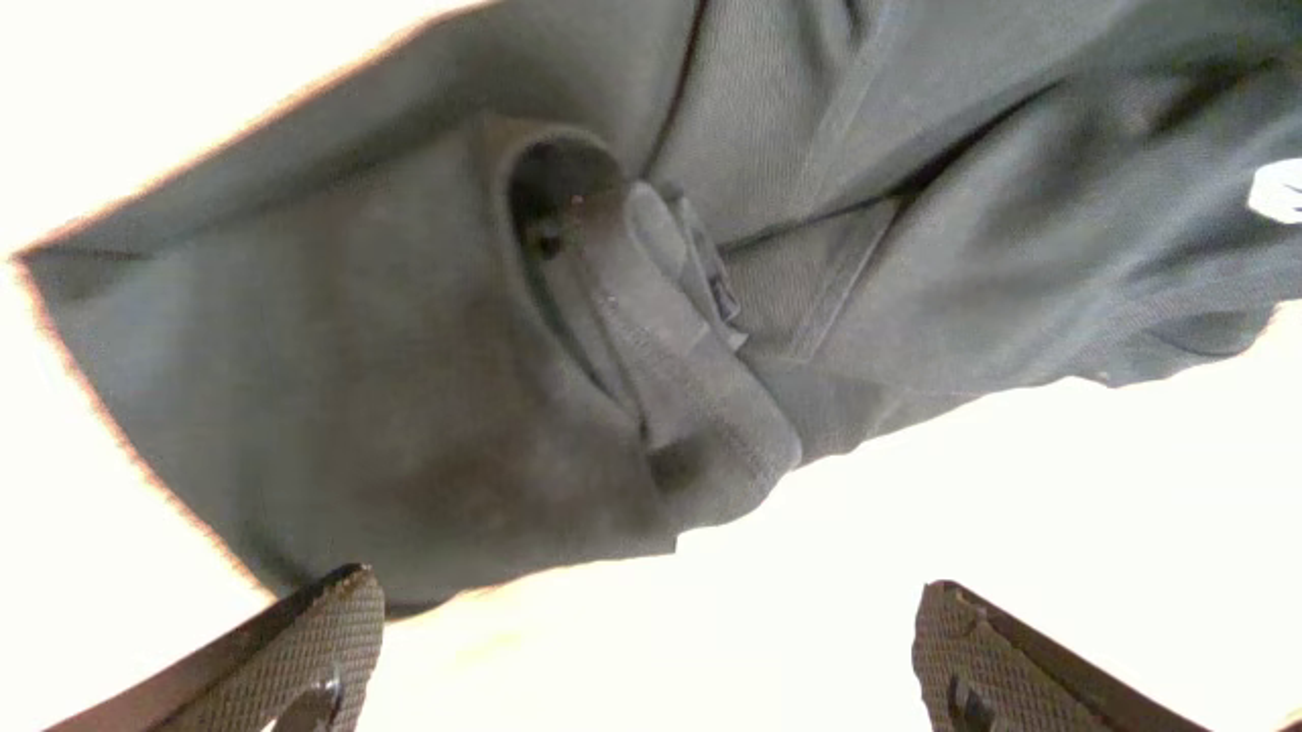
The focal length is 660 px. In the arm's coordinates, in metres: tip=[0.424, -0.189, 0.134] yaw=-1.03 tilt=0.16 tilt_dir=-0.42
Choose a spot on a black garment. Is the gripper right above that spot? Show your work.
Black garment: pixel (647, 242)
Where the gripper would land: (603, 357)
Error right in the image ≈ 0.012 m
Error up in the image ≈ 0.034 m
Image right, in the arm's axes = (cos(yaw), sin(yaw)) = (cos(-1.03), sin(-1.03)) = (0.515, -0.857)
Image up, in the arm's axes = (-sin(yaw), cos(yaw)) = (0.857, 0.515)
Move = error right × image right + error up × image up = 0.012 × (0.515, -0.857) + 0.034 × (0.857, 0.515) = (0.035, 0.007) m
Goal = tip + move = (0.424, -0.189) + (0.035, 0.007) = (0.459, -0.182) m
Length of the move = √(0.035² + 0.007²) = 0.036 m
Lined up (within 0.02 m)? 0.036 ≥ 0.02, so no
